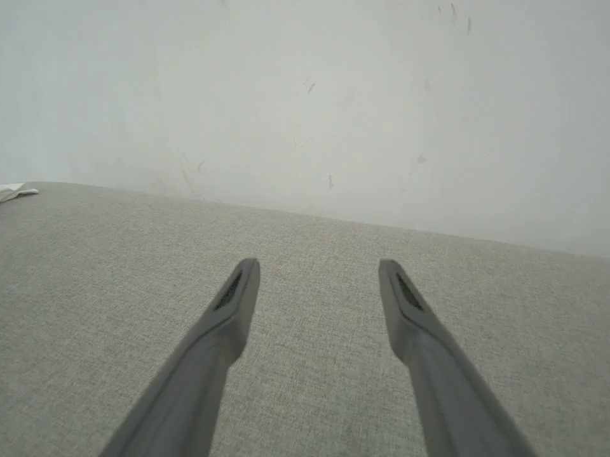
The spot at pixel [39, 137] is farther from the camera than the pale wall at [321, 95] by 9.6 in.
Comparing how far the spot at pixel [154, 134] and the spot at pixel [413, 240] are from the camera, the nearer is the spot at pixel [413, 240].
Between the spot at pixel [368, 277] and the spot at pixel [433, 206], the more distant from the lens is the spot at pixel [433, 206].
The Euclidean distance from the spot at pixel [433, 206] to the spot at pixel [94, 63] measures 22.5 in.
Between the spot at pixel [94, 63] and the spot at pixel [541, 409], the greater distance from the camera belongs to the spot at pixel [94, 63].
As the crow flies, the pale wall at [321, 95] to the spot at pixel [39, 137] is 24.3 in.
